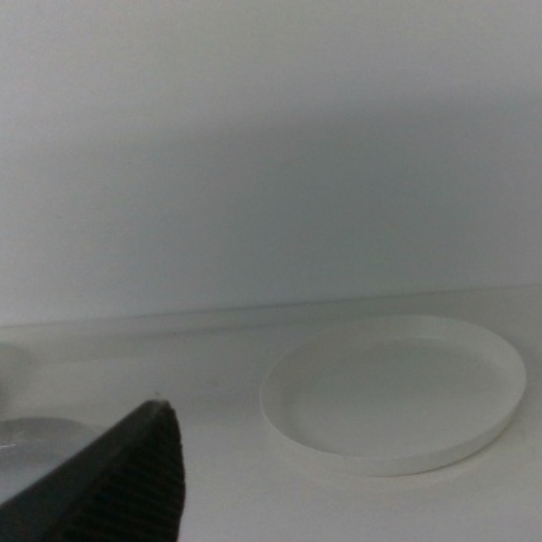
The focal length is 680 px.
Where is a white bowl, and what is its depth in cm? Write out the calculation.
Pixel: (395, 393)
Edges: (261, 395), (523, 395)
Size in pixels = 523 - 261 = 262 px
Physical size ≈ 17.8 cm
Distance = focal length × physical size / size in pixels = 680 × 17.8 / 262 = 46.2 cm
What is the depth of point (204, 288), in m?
0.665
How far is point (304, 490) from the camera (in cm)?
40.2
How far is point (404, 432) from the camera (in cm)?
43.8
